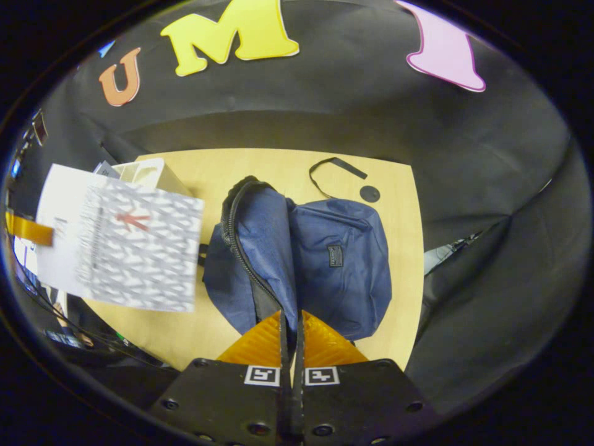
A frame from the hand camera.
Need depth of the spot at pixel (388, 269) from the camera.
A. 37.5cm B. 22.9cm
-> A.
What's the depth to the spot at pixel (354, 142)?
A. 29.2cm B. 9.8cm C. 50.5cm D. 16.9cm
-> C.
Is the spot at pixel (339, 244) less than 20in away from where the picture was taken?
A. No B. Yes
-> B.
